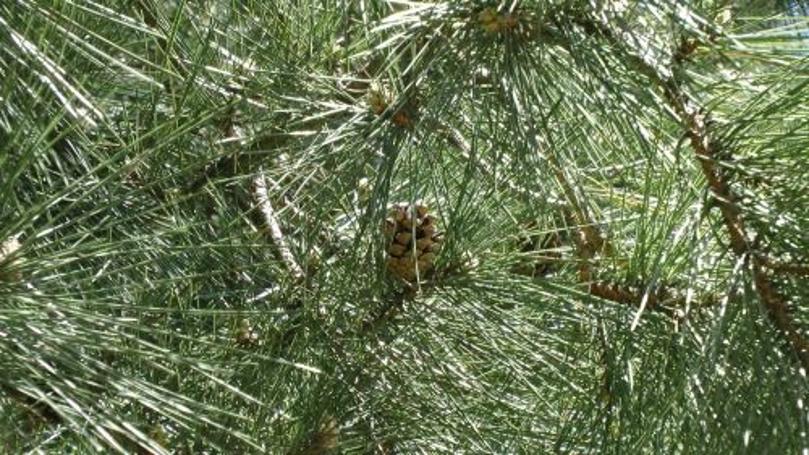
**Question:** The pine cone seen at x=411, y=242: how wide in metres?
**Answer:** Around 0.05 m

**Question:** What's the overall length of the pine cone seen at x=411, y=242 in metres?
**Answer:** Around 0.07 m

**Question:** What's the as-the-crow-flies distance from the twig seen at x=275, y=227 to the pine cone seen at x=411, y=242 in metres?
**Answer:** Around 0.20 m

